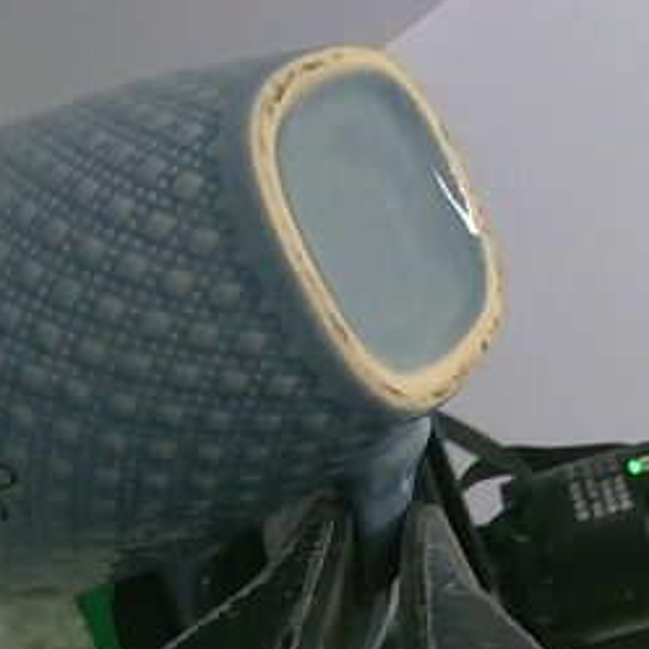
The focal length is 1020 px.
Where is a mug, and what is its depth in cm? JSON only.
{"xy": [181, 303], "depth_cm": 10.5}
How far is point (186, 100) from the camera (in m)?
0.11
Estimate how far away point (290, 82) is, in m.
0.11
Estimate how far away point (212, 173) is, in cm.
10.4
